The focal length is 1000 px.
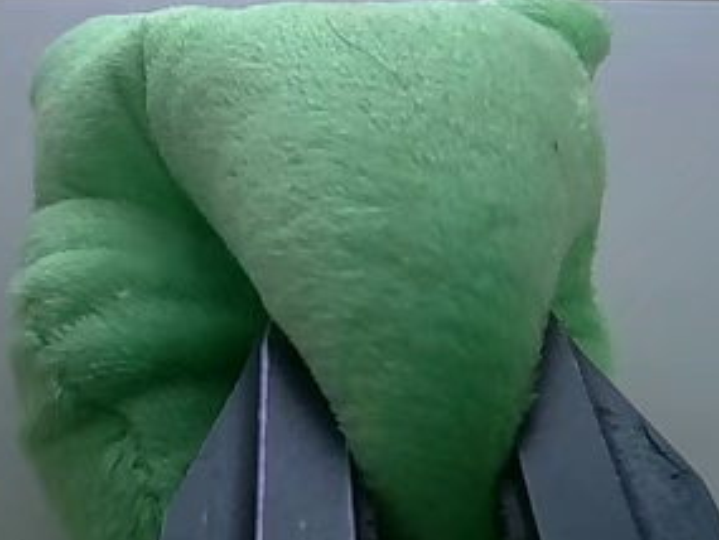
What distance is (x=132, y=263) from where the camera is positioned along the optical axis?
9.4 cm

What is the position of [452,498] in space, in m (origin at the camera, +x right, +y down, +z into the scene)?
(0.006, 0.015, 0.069)

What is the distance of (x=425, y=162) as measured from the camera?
7.5cm

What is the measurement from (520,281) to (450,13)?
1.13 inches

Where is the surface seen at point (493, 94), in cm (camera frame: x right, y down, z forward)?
(1.1, -1.4, 8.1)

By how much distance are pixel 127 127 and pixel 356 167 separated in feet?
0.113

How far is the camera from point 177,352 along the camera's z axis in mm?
89

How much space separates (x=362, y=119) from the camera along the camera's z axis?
79mm

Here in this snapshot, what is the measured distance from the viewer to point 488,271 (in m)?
0.071

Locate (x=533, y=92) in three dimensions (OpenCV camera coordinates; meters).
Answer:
(0.014, -0.015, 0.084)

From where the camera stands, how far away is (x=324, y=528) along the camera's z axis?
63mm

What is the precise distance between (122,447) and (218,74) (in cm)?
3.4

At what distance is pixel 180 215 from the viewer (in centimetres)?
10.0

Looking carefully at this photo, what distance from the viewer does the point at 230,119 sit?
84 mm

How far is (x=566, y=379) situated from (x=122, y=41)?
0.189 feet

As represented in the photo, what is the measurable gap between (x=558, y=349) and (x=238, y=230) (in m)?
0.027

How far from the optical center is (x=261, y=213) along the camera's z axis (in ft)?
0.258
